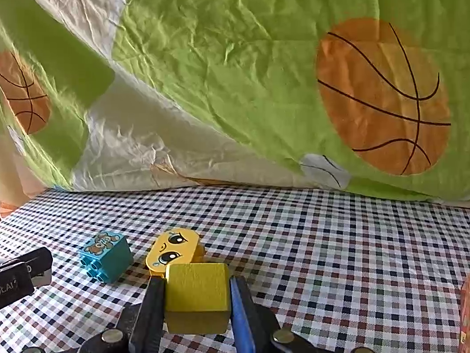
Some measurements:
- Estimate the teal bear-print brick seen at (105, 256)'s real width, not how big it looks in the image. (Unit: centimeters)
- For the teal bear-print brick seen at (105, 256), the width is 4.7 centimeters.
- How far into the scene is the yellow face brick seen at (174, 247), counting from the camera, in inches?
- Relative to the camera, the yellow face brick seen at (174, 247) sits at a depth of 8.9 inches.
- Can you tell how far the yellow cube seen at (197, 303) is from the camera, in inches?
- The distance from the camera to the yellow cube seen at (197, 303) is 4.3 inches.
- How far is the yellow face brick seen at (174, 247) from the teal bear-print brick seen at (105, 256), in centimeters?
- In the real scene, the yellow face brick seen at (174, 247) and the teal bear-print brick seen at (105, 256) are separated by 6.6 centimeters, point to point.
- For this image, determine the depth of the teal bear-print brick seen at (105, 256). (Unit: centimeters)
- The z-distance from the camera to the teal bear-print brick seen at (105, 256) is 23.8 centimeters.
